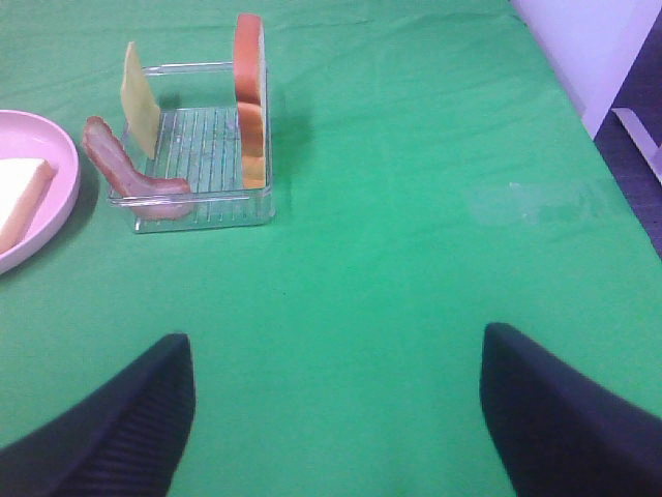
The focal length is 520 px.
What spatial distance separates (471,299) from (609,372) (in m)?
0.107

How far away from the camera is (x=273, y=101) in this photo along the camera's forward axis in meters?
0.577

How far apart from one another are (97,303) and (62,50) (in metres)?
0.386

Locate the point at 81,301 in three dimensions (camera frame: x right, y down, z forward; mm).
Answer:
(-197, 57, 411)

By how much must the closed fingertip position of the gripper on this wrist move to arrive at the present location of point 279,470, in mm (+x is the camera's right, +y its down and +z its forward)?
(-33, 122, 212)

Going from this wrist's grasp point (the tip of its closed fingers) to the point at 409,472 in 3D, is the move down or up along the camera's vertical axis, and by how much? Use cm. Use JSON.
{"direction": "down", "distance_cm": 12.3}

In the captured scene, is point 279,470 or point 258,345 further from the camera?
point 258,345

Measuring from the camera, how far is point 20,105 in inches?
22.35

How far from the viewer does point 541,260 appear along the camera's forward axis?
1.443 feet

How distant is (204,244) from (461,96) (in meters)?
0.333

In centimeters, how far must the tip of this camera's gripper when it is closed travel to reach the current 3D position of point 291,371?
26.6

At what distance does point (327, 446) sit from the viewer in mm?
342

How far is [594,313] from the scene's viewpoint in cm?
40.7

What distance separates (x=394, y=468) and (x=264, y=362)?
11.5cm

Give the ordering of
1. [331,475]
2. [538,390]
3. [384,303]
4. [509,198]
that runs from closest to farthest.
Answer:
[538,390] < [331,475] < [384,303] < [509,198]

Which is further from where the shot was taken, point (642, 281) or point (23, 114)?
point (23, 114)

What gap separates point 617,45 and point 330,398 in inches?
20.67

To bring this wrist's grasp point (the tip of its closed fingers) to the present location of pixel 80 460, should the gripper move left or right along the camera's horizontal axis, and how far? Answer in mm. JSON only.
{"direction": "left", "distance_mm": 34}

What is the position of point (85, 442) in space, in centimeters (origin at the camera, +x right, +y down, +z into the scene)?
(-3.5, 3.0, 7.5)

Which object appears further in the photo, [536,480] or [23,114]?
[23,114]

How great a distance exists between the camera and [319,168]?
0.509 m

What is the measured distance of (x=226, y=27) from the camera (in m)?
0.675

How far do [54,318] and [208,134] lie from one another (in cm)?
23.4

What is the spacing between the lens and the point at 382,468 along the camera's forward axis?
0.334 m

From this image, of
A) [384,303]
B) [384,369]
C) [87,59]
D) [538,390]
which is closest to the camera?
[538,390]

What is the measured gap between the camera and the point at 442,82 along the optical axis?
0.601 meters

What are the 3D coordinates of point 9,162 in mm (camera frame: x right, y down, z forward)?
(-292, -62, 475)
